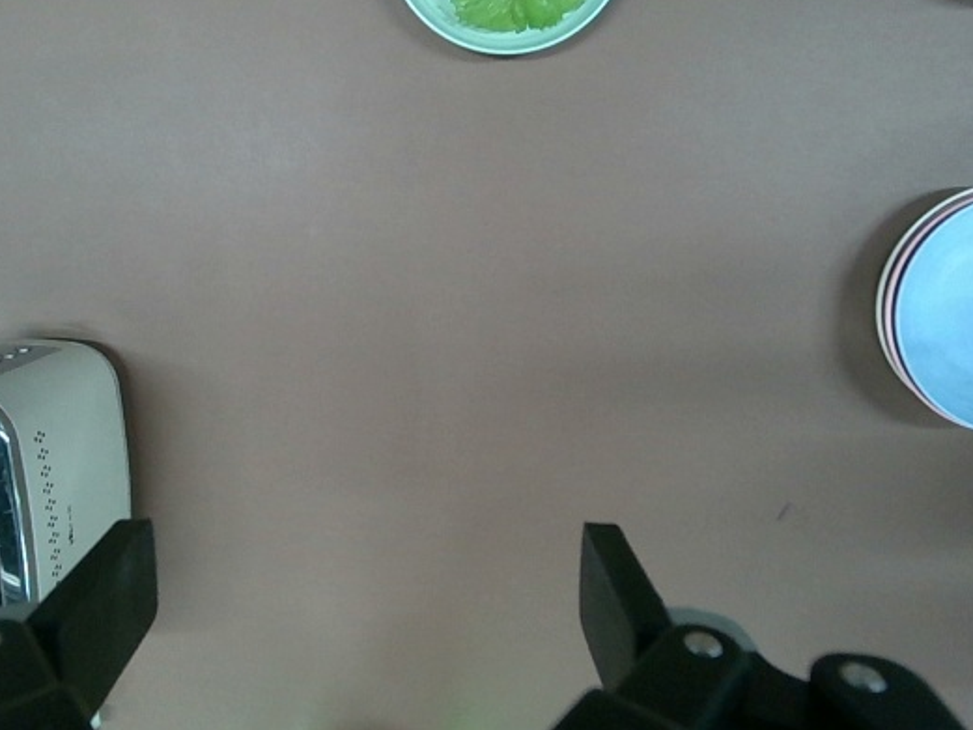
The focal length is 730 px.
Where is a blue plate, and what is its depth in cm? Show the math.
Position in the image: (949, 314)
Edges: (949, 217), (949, 417)
Span in pixels = 417 - 217 = 200 px
Physical span ≈ 16.5 cm
Distance from the camera = focal length × physical span / span in pixels = 730 × 16.5 / 200 = 60.2 cm
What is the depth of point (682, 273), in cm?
62.7
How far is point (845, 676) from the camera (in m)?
0.097
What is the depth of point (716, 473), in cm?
65.2
